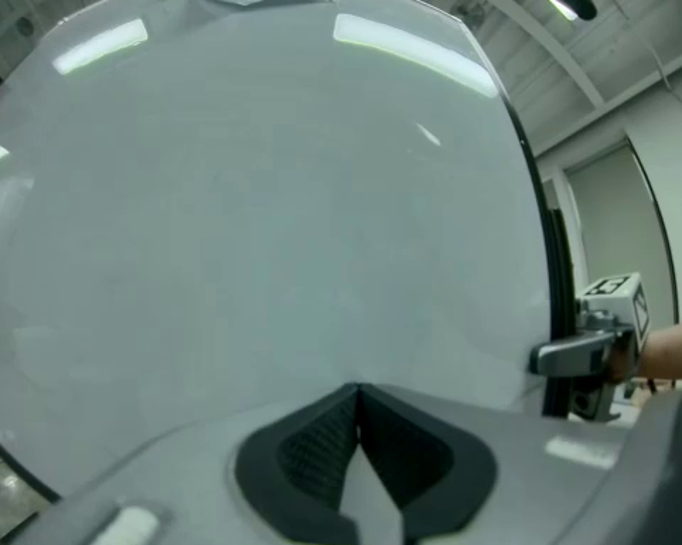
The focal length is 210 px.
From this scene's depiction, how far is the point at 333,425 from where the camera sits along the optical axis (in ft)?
0.273

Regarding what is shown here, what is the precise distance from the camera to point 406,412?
2.96 inches

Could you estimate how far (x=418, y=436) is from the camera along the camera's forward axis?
62 mm

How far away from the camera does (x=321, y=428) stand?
0.075m

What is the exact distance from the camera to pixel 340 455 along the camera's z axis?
8.5cm

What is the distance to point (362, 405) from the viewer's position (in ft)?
0.321

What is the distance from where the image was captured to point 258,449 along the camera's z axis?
5.1 cm
